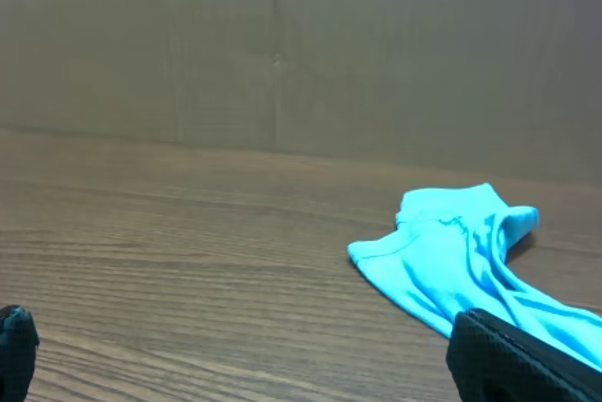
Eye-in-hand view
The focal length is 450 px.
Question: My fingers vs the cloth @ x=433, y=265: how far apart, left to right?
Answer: I'd say 6.2 in right.

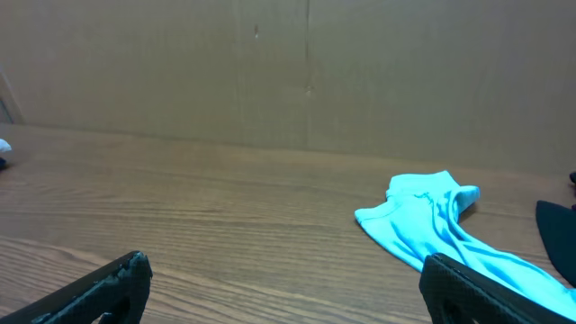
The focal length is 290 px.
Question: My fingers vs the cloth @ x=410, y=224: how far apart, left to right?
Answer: I'd say 6.2 in right.

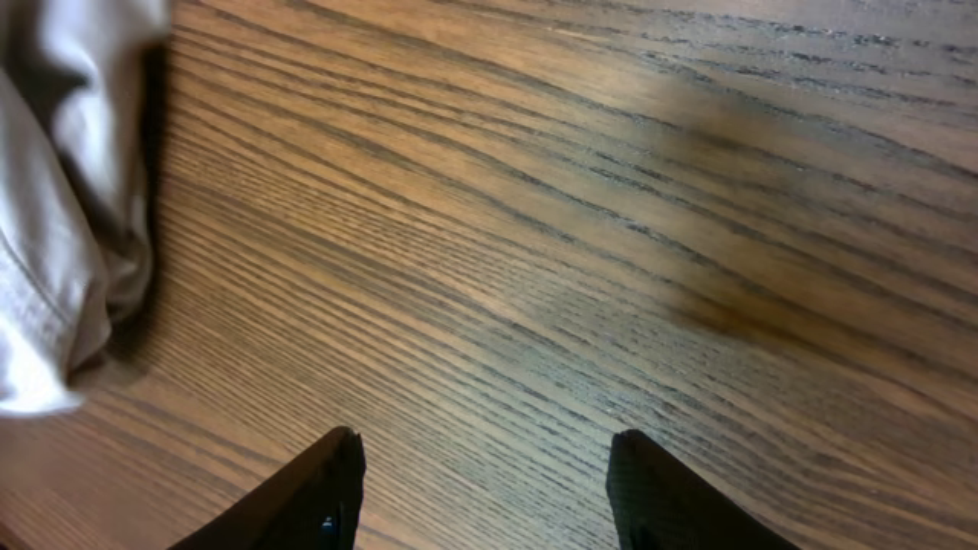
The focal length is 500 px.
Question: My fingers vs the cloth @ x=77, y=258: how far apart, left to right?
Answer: I'd say 5.3 in left.

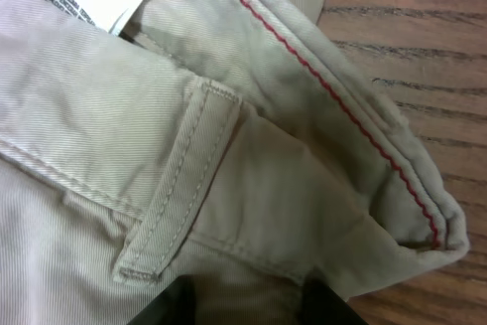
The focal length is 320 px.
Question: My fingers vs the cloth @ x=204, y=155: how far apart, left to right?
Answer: I'd say 0.5 in left.

